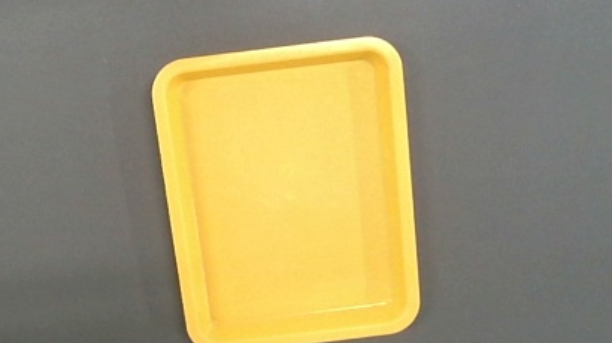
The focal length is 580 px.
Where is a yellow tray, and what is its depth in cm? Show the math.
Position in the image: (282, 142)
Endpoints: (169, 210), (409, 181)
Size in the image = √((409 - 169)² + (210 - 181)²) = 242 px
Physical size ≈ 26.4 cm
Distance from the camera = focal length × physical size / size in the image = 580 × 26.4 / 242 = 63.3 cm
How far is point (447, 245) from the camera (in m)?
0.670
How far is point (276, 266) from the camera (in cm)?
67.3
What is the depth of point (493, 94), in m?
0.642
